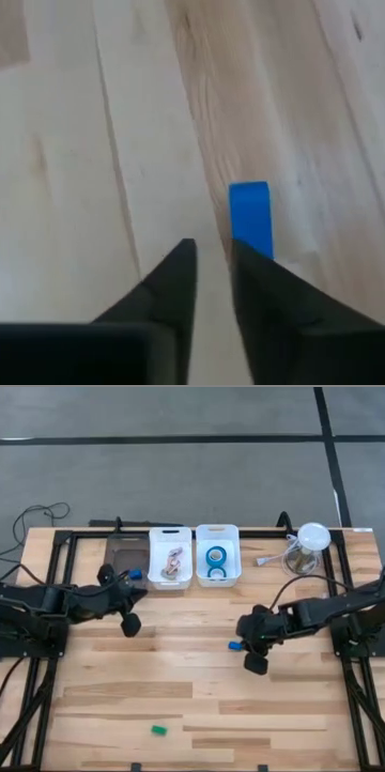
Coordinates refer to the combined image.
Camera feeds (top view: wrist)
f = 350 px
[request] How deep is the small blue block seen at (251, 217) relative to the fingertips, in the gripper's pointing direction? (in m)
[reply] 0.044 meters
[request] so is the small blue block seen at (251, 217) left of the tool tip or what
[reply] No
